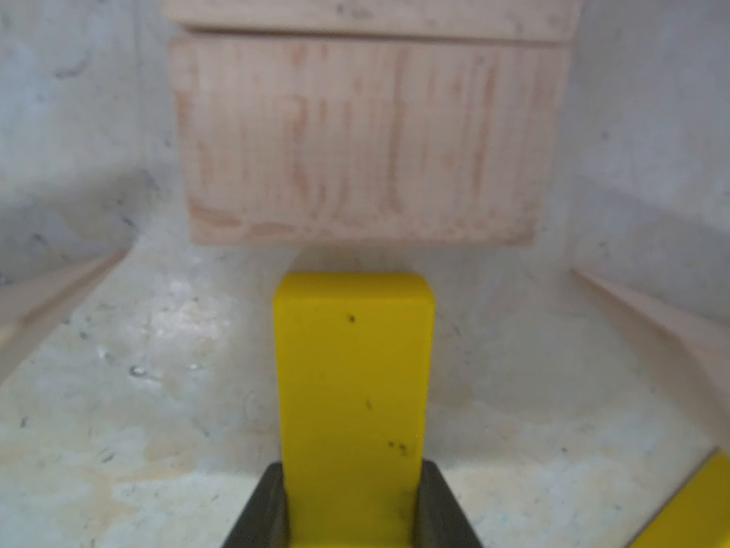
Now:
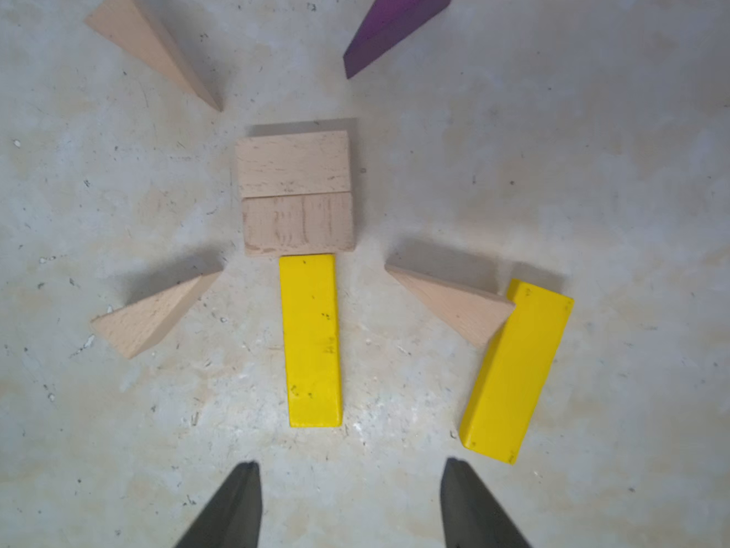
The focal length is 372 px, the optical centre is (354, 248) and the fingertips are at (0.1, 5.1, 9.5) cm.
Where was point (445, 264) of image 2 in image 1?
[706, 277]
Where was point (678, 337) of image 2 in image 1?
out of view
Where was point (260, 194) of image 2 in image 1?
[242, 18]
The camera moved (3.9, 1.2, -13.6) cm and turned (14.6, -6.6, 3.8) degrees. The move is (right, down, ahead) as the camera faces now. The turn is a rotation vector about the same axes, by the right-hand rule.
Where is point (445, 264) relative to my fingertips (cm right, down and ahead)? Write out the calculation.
In image 1: (706, 277)
Lens distortion: small
Without the rotation = (706, 277) rotated by (-14.6, 6.6, -3.8) degrees = (824, 357)
Parallax in x = 824 − 445 = 379 px
Pixels from centre = 824 − 354 = 470 px
Depth = (focal length × move right − pixels from centre × move ahead) ÷ parallax = (372 × 3.9 − 470 × (-13.6)) ÷ 379 = (1450.8 − (-6392)) ÷ 379 = 7842.8 ÷ 379 = 20.7 cm
Right of the camera = (x − centre x) × depth ÷ focal length = (445 − 354) × 20.7 ÷ 372 = 5.1 cm
Down from the camera = (y − centre y) × depth ÷ focal length = (264 − 248) × 20.7 ÷ 372 = 0.9 cm
From the fingertips = (right, down, depth) − fingertips = (5.1, 0.9, 20.7) − (0.1, 5.1, 9.5) = (5.0, -4.2, 11.2) cm
Is that point where the fingertips would close? no
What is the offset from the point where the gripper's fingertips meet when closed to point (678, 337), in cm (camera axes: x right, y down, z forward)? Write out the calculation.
In image 1: out of view, so can't triangulate
Estimated depth ≈ 20.3 cm
Right of the camera ≈ 17.7 cm
Down from the camera ≈ 4.5 cm
From the fingertips = (right, down, depth) − fingertips = (17.7, 4.5, 20.3) − (0.1, 5.1, 9.5) = (17.6, -0.6, 10.8) cm
Is that point where the fingertips would close? no
